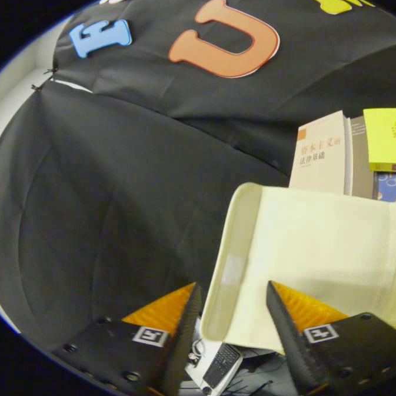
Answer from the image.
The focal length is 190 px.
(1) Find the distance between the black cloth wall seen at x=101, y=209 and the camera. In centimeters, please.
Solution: 66.1cm or so.
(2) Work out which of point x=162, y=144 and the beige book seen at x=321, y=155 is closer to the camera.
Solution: It looks like the beige book seen at x=321, y=155 is nearer.
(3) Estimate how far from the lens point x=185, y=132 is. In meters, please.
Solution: Roughly 0.727m from the viewpoint.
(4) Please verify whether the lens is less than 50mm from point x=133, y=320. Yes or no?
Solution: no
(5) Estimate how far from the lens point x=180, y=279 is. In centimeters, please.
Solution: 69.9cm from the camera.
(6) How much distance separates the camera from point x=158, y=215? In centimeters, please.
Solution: 70.0cm or so.
